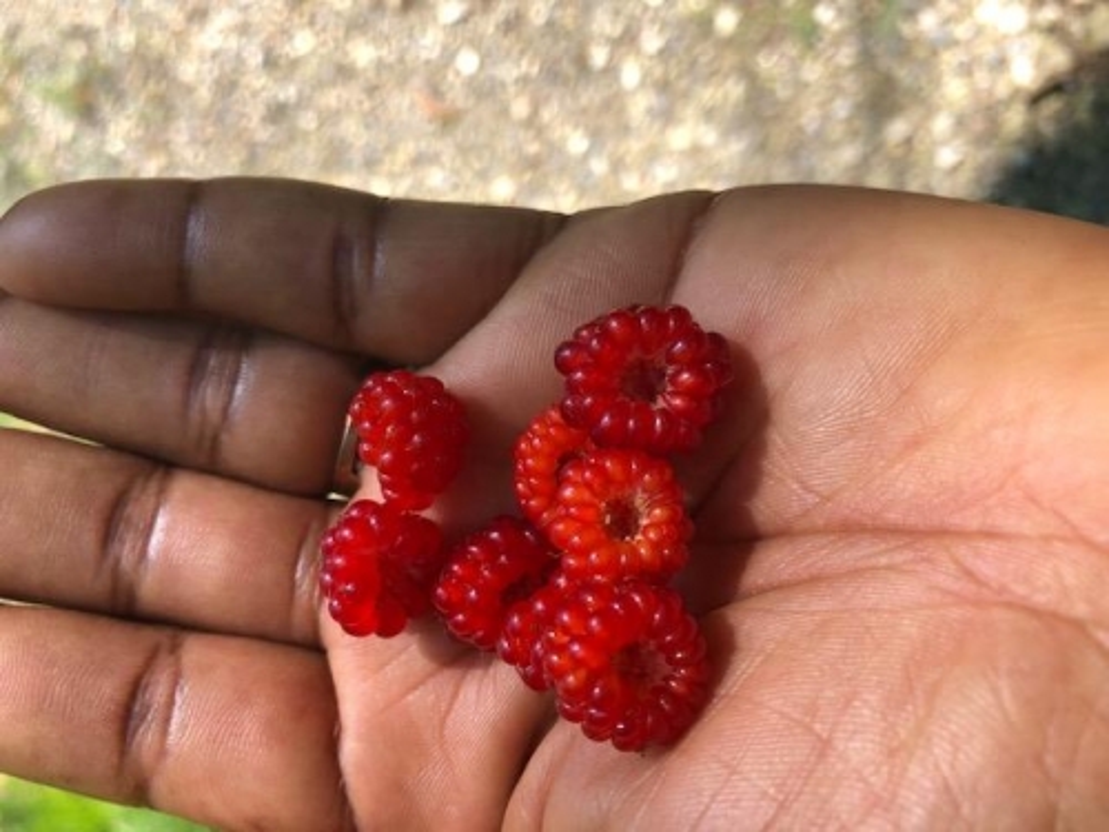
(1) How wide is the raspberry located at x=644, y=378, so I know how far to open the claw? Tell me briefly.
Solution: I'd estimate 1.6 cm.
